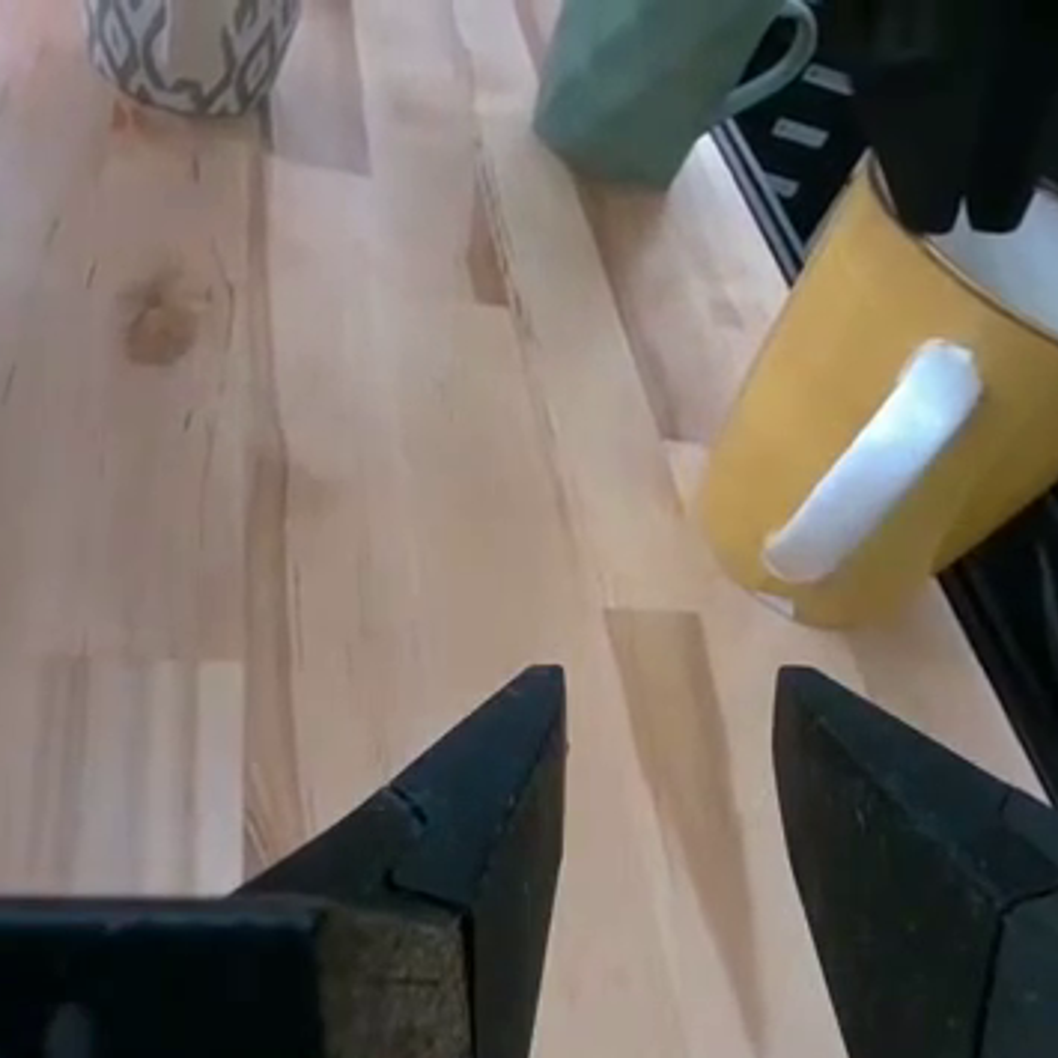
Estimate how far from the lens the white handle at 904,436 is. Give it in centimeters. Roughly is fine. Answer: Relative to the camera, the white handle at 904,436 sits at a depth of 21 cm.
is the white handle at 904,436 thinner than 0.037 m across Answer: yes
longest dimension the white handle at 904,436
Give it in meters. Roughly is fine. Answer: The true length of the white handle at 904,436, not its pixel size, is 0.07 m.
